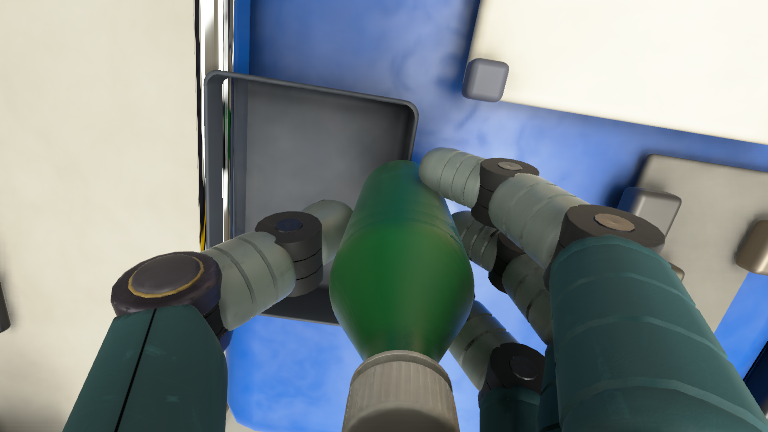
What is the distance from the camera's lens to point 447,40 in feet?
0.86

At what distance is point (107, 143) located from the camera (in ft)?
3.38

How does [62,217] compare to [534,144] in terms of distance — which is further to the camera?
[62,217]

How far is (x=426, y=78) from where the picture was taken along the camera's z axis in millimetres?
272

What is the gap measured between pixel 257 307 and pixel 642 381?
12.8cm

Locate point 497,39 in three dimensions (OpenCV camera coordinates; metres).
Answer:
(0.076, -0.119, 0.231)

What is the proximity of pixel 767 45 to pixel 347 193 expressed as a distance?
12.21 inches

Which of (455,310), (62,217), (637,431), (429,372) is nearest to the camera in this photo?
(637,431)

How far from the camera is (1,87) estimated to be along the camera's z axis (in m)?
0.98

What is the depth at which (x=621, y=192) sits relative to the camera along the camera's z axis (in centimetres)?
30.0

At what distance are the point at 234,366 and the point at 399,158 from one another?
11.53 inches

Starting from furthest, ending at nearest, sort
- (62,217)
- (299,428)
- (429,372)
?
(62,217)
(299,428)
(429,372)

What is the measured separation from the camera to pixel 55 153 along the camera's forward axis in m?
1.04

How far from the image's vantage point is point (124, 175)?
106.2 cm

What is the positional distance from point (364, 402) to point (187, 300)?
0.08 meters

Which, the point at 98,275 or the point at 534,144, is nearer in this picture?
the point at 534,144

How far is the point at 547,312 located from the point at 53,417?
2051 millimetres

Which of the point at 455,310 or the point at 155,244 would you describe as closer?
the point at 455,310

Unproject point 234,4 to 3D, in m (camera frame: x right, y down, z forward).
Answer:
(-0.099, -0.140, 0.227)

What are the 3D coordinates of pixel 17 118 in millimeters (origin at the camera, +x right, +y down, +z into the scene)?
(-1077, -287, 1009)

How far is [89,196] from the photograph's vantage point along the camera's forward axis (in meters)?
1.09

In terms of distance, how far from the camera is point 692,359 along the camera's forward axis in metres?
0.06

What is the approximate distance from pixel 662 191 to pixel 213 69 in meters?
0.35
